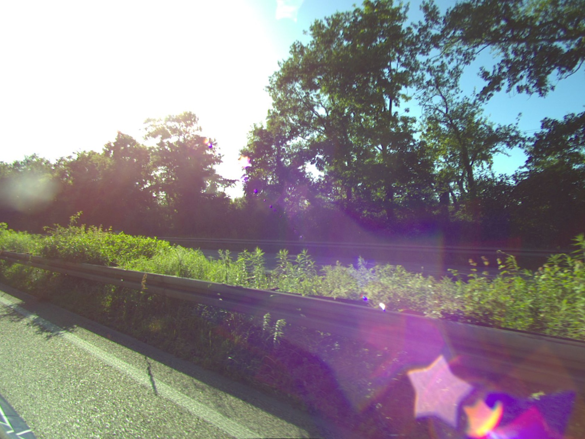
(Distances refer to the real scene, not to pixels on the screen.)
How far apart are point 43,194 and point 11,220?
22.1m

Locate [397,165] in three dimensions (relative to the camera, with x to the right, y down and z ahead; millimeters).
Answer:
(5614, -2815, 19651)

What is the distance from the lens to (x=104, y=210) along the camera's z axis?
4256 cm

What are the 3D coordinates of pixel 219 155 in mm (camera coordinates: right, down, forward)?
(-8617, -7387, 42965)

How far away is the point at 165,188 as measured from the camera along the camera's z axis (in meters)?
33.1

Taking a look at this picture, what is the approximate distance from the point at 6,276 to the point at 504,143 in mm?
19774

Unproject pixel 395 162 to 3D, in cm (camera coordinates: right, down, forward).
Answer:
(547, -298, 1960)

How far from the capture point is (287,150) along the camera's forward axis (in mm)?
30554

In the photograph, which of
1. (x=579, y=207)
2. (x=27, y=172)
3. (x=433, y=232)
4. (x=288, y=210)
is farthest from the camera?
(x=27, y=172)

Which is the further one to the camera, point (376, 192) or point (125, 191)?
point (125, 191)

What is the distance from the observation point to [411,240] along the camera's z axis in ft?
68.6

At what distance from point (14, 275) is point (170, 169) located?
24450 mm

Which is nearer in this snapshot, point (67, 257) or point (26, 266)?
point (67, 257)

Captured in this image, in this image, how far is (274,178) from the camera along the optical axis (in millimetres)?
29187

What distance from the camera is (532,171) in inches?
671

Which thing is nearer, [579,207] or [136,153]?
[579,207]

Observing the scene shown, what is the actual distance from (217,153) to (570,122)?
1382 inches

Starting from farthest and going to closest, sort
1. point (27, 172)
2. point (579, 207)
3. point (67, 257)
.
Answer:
point (27, 172) → point (579, 207) → point (67, 257)

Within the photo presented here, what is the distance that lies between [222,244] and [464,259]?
16.3 metres

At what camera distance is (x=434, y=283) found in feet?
36.7

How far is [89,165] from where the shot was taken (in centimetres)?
5041

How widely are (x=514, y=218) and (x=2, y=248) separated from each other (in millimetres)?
21917

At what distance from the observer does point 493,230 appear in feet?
59.7
